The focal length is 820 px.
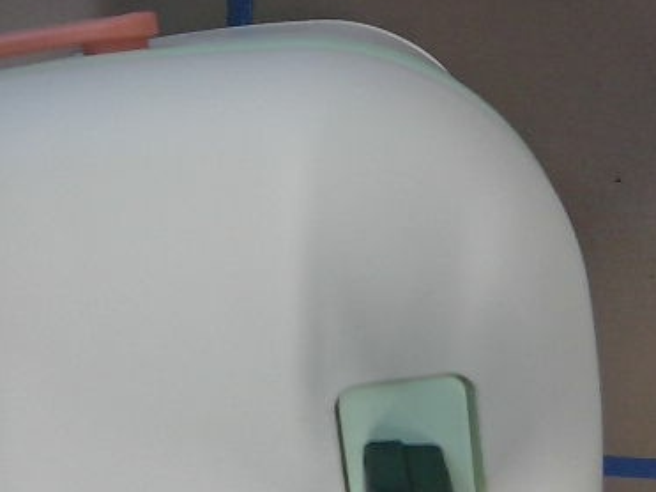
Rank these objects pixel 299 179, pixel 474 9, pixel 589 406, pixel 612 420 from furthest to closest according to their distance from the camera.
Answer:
pixel 612 420 > pixel 474 9 > pixel 589 406 > pixel 299 179

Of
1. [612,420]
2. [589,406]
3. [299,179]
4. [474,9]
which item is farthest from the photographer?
[612,420]

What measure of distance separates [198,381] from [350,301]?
0.105ft

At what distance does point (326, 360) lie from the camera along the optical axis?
0.152 m

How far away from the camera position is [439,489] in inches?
5.56

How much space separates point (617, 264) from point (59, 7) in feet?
0.803

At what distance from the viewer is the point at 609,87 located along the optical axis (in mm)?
310

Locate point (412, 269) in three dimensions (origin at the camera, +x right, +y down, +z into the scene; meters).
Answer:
(0.015, 0.004, 0.149)

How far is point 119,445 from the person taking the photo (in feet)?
0.521

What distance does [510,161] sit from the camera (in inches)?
6.17

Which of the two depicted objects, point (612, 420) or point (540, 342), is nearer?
point (540, 342)

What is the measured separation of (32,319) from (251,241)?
1.71 inches

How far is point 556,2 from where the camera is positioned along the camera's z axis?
11.83 inches

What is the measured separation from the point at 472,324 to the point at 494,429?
2.1cm

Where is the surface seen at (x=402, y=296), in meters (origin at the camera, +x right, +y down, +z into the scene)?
(0.014, 0.009, 0.150)

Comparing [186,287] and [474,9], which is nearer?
[186,287]

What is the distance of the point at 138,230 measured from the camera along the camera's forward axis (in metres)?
0.148

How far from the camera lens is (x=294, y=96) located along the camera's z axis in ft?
0.482

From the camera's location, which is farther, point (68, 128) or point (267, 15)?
point (267, 15)

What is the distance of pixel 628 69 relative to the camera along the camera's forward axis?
1.008ft

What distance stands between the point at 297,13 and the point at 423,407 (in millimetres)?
197

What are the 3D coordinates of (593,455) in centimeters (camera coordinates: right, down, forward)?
(5.3, 4.2, 16.6)
